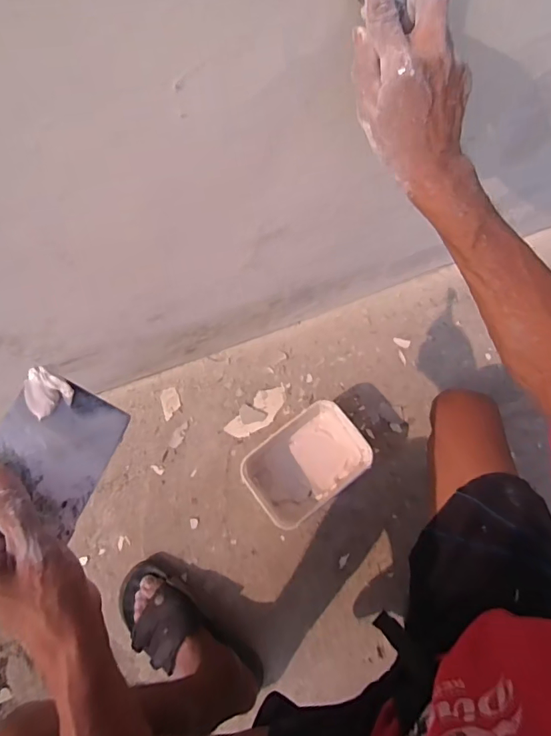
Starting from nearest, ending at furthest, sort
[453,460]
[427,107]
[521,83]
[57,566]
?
[57,566]
[427,107]
[521,83]
[453,460]

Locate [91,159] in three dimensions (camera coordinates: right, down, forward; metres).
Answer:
(-0.160, -0.181, 0.405)

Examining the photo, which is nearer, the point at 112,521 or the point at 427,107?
the point at 427,107

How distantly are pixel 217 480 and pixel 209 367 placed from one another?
0.206 m

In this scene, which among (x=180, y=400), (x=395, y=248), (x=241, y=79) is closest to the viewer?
(x=241, y=79)

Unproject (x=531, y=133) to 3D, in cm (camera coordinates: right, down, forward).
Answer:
(33.4, -30.5, 60.9)

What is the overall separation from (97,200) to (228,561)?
0.610m

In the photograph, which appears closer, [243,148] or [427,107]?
[427,107]

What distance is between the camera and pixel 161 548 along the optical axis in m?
0.800

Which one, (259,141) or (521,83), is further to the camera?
(521,83)

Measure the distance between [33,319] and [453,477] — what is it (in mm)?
596

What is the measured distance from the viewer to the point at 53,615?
10.93 inches

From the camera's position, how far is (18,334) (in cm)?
57.9

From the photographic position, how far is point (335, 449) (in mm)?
835

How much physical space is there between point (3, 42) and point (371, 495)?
75.8 cm

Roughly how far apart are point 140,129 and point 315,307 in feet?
1.630

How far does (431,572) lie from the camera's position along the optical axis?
0.610 metres

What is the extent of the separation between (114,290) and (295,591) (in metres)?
0.568

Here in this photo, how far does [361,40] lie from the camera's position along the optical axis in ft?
1.158

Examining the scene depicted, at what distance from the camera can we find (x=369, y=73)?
35.1 centimetres

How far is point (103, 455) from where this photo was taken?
347 mm

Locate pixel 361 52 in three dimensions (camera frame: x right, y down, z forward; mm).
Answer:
(65, -241, 357)

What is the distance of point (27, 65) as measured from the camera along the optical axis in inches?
12.25
